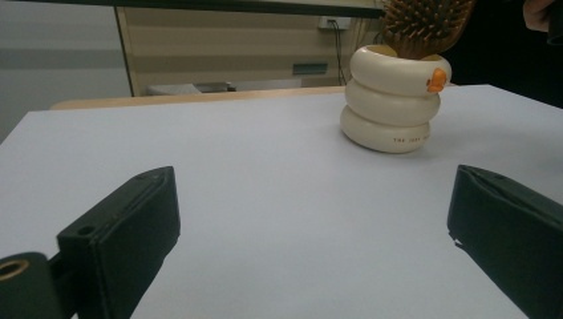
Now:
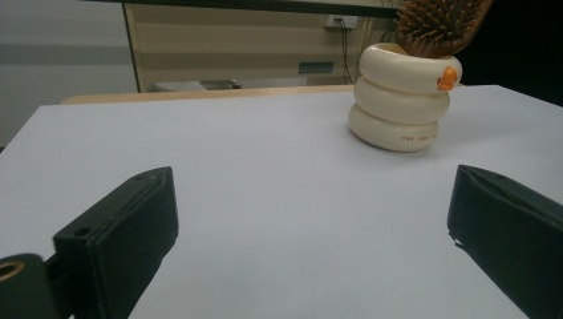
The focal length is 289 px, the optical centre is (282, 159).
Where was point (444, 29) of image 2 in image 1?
[432, 28]
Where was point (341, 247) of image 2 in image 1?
[333, 251]
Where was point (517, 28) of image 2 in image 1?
[507, 28]
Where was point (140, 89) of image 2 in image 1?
[133, 93]
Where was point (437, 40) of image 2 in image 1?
[426, 39]
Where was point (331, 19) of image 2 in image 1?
[324, 20]
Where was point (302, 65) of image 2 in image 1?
[296, 67]
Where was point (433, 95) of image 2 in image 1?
[423, 96]
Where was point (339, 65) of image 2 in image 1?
[333, 66]
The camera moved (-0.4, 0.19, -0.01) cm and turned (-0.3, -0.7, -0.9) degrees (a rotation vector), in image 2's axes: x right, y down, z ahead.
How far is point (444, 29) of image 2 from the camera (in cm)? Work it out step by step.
Same point in image 1: (432, 28)
Lens distortion: small
Corrected for the turn = (432, 28) rotated by (0.3, 0.7, 0.9) degrees = (439, 28)
Disparity in x = 439 - 444 = -5 px, too small to triangulate
Estimated depth ≈ 28.8 cm
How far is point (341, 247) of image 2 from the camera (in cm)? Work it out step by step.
Same point in image 1: (333, 251)
Lens distortion: small
Corrected for the turn = (333, 251) rotated by (0.3, 0.7, 0.9) degrees = (335, 250)
Disparity in x = 335 - 341 = -6 px, too small to triangulate
Estimated depth ≈ 19.5 cm
